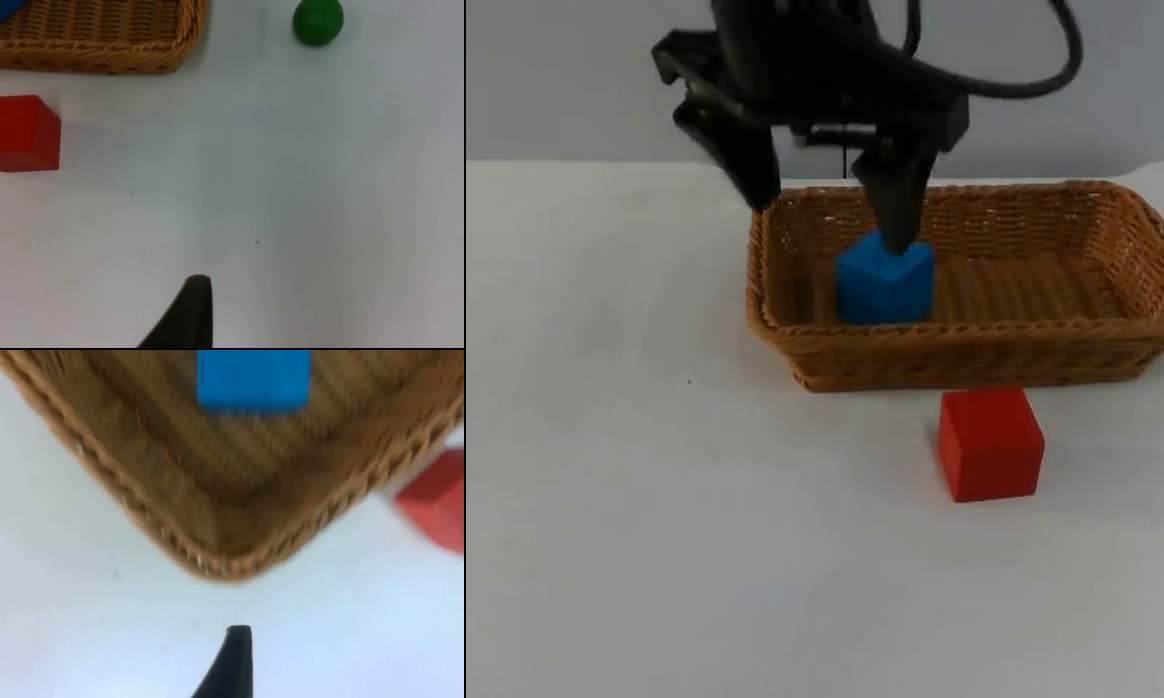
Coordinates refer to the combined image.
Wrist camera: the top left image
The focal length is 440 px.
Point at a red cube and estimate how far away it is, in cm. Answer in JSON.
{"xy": [27, 135], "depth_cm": 33.7}
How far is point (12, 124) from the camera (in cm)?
34.0
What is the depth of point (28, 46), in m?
0.342
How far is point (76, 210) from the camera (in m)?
0.370
